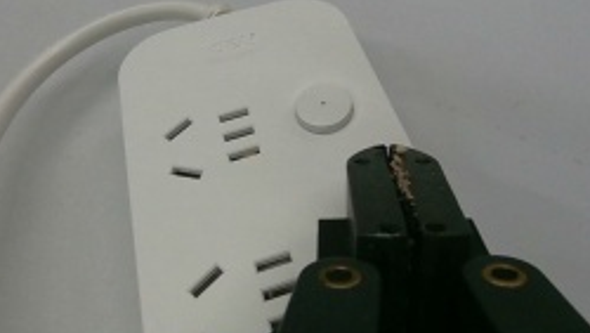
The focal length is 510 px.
- Would pushing the strip located at (232, 157) toward the round button located at (322, 112) send it rightward in this image?
= yes
- If you average the pixel positions of the round button located at (322, 112) and the strip located at (232, 157), is the result to the right or left of the round button located at (322, 112)?
= left
